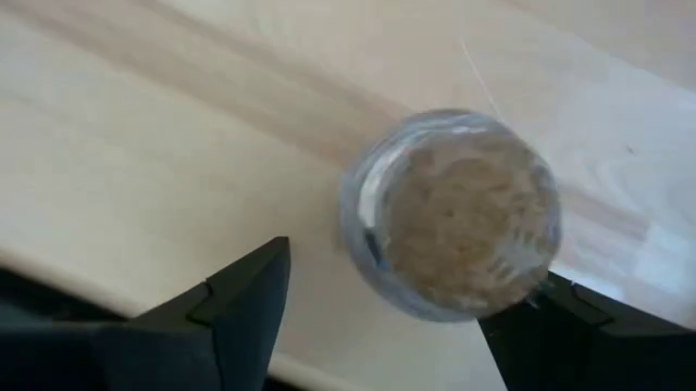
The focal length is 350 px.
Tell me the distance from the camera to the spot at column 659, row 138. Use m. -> It's about 0.12 m away.
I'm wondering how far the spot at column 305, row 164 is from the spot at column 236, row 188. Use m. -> They're about 0.02 m apart.
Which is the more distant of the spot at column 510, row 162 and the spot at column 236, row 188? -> That would be the spot at column 236, row 188.
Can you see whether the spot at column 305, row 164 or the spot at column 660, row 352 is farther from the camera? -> The spot at column 305, row 164 is further.
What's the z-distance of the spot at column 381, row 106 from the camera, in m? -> Somewhere near 0.12 m.
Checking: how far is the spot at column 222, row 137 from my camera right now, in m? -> Close to 0.11 m.
